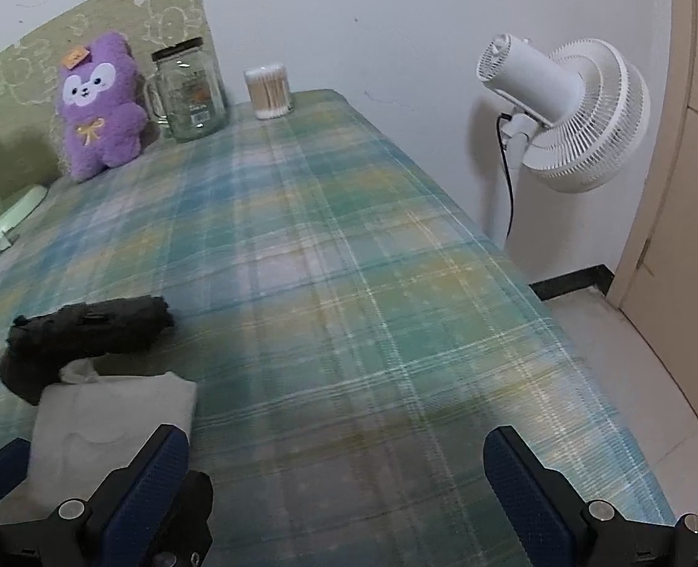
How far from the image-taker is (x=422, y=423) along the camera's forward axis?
0.143 meters

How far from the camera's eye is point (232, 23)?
475 millimetres

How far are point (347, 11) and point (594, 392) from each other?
2.038 ft

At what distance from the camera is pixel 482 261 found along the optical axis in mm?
210

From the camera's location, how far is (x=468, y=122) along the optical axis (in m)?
0.683

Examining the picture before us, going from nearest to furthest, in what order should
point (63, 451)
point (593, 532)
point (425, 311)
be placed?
point (593, 532)
point (63, 451)
point (425, 311)

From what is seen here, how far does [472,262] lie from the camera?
0.211 metres

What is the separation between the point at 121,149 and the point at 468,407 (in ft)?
1.778

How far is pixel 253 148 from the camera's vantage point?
0.393 meters

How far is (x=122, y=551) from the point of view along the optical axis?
5.8cm

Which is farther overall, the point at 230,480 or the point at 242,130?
the point at 242,130

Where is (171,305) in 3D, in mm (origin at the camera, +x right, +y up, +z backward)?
(-107, -11, -214)

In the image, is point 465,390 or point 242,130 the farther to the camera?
point 242,130

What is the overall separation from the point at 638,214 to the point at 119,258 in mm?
1240

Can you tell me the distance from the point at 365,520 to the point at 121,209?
1.197 ft

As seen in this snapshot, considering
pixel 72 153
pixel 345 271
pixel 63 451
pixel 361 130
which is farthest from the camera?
pixel 72 153

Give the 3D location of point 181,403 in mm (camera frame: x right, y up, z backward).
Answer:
(-70, -49, -142)

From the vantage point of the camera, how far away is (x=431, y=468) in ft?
0.419

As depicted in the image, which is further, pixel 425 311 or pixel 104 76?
pixel 104 76

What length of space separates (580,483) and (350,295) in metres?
0.143

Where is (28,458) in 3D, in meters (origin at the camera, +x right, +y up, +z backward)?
(-0.150, -0.077, -0.116)

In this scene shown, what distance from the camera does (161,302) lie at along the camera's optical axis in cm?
18.4

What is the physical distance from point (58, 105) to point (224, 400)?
1.855 feet
